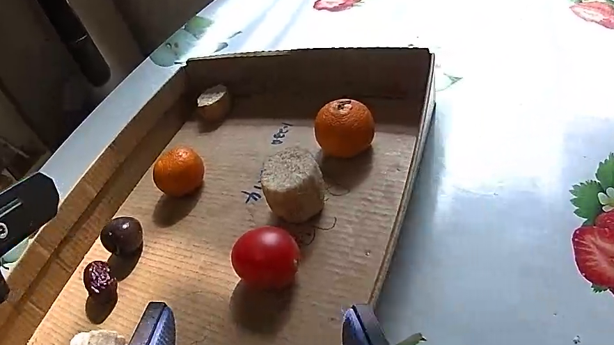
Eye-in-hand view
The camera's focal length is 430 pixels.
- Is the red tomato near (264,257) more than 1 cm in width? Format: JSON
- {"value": true}
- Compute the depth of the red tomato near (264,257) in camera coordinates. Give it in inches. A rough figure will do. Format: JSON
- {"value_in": 8}
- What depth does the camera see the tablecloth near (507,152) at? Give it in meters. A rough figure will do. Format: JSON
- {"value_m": 0.21}
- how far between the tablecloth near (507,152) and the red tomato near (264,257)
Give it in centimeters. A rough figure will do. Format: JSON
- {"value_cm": 15}
